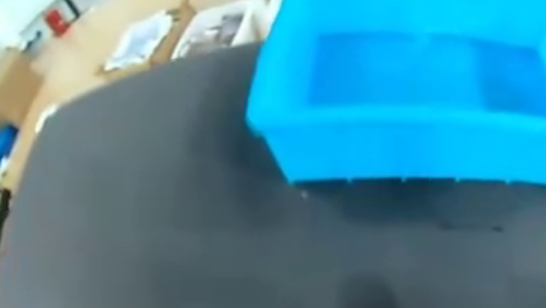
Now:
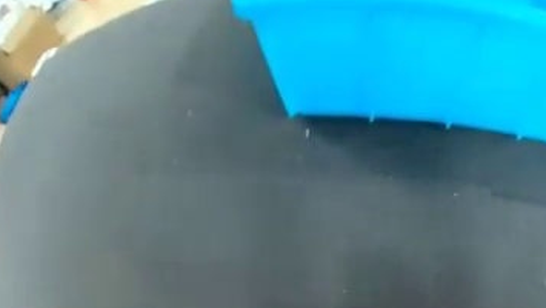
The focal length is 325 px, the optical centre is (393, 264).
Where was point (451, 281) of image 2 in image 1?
[414, 291]
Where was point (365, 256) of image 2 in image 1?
[354, 281]
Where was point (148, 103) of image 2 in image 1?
[167, 170]
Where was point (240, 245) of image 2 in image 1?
[266, 281]
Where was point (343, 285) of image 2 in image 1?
[342, 302]
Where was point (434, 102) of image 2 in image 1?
[392, 166]
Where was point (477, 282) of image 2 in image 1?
[432, 291]
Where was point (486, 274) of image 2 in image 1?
[438, 285]
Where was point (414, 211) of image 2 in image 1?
[384, 246]
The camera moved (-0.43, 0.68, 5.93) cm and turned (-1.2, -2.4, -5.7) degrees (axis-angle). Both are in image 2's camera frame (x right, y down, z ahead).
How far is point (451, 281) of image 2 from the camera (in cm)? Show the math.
Same point in image 1: (414, 291)
Lens distortion: small
Without the rotation = (414, 291) rotated by (1.2, 2.4, 5.7) degrees = (425, 287)
Disparity in x = 425 − 451 = -26 px
Pixels from centre = 425 − 393 = 32 px
Depth = (focal length × move right − pixels from centre × move ahead) ÷ disparity = (325 × (-0.43) − 32 × 5.93) ÷ (-26) = (-139.75 − 189.76) ÷ (-26) = -329.51 ÷ (-26) = 12.7 cm
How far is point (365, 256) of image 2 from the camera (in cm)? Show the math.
Same point in image 1: (354, 281)
Lens distortion: small
Without the rotation = (354, 281) rotated by (1.2, 2.4, 5.7) degrees = (367, 271)
Disparity in y = 271 − 256 = 15 px
Pixels from centre = 271 − 264 = 7 px
Depth = (focal length × move down − pixels from centre × move ahead) ÷ disparity = (325 × 0.68 − 7 × 5.93) ÷ 15 = (221 − 41.51) ÷ 15 = 179.49 ÷ 15 = 12.0 cm
